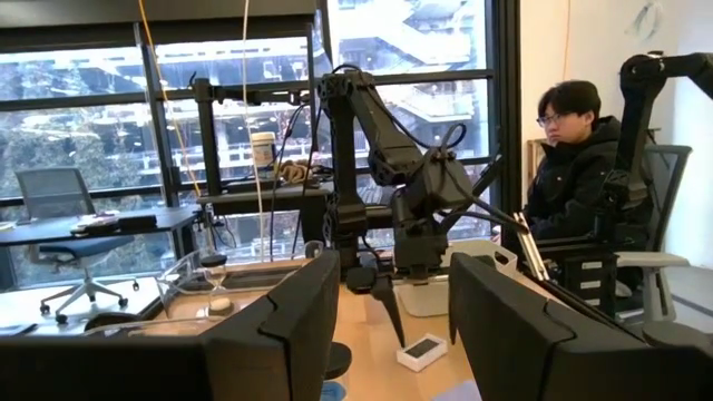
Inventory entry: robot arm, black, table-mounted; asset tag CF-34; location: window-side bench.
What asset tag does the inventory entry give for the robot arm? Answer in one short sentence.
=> The robot arm's asset tag is CF-34.
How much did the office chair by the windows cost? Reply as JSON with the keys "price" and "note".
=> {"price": null, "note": "The photo doesn't show what the chair cost, so I can't tell."}
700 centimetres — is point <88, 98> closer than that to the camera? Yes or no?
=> yes
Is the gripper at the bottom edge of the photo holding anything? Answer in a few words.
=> No, nothing that can be seen.
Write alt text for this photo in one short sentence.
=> Black robot arms reach over a wooden table while a person in glasses and a dark jacket sits nearby in a room with large windows.
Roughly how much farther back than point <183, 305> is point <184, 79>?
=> by 261 centimetres
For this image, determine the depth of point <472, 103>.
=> About 365 centimetres from the camera.
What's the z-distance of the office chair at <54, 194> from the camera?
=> The office chair at <54, 194> sits about 298 centimetres away.
